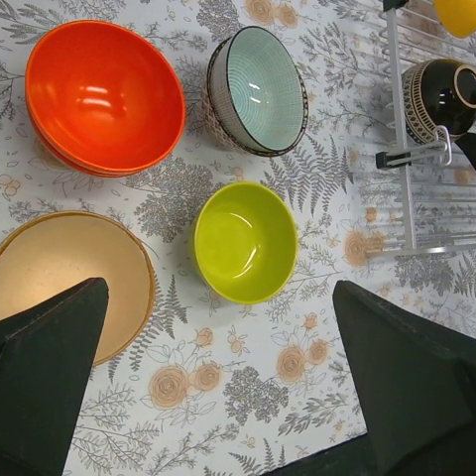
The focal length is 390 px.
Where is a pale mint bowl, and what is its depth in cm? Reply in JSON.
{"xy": [256, 86], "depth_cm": 38.1}
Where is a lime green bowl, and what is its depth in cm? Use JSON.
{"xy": [245, 237], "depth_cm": 40.8}
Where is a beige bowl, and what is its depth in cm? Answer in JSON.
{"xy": [62, 248], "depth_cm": 31.0}
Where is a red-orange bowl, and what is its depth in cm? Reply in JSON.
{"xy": [106, 99], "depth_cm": 30.3}
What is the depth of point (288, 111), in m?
0.392
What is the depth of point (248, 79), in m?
0.373
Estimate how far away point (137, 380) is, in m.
0.352
